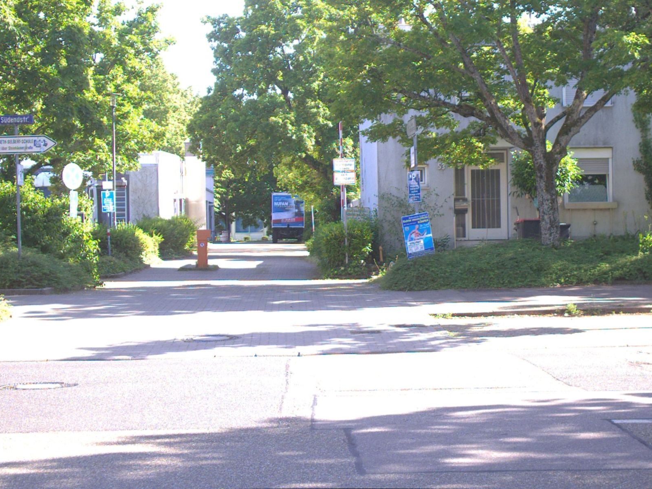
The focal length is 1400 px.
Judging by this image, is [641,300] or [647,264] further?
[647,264]

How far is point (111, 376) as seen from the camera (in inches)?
553

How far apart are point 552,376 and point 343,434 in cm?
430

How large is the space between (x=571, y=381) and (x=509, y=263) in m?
13.8

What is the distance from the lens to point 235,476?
825 centimetres

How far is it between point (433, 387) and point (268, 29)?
46.7 metres

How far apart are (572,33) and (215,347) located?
15396 millimetres

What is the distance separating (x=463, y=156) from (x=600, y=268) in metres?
6.95

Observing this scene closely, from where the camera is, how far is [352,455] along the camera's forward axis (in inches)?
348

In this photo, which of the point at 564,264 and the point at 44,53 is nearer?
the point at 564,264

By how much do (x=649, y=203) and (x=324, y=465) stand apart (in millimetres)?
30292

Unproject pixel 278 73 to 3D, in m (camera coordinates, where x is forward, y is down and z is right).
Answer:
(58.28, -7.07, -1.96)

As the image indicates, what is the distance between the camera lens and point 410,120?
106 feet

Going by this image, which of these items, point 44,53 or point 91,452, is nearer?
point 91,452

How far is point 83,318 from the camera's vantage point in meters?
21.4

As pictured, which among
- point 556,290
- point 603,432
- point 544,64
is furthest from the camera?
point 544,64

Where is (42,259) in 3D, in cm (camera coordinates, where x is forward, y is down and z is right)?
(2703, 29, -549)

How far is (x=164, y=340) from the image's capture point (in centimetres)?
1856

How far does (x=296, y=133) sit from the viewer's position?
55944 millimetres

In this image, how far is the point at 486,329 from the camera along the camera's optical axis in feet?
63.9

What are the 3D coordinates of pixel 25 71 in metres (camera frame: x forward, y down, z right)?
(28.71, -3.52, -6.16)

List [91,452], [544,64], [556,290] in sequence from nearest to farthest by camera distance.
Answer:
[91,452] → [556,290] → [544,64]

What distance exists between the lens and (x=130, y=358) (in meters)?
16.9
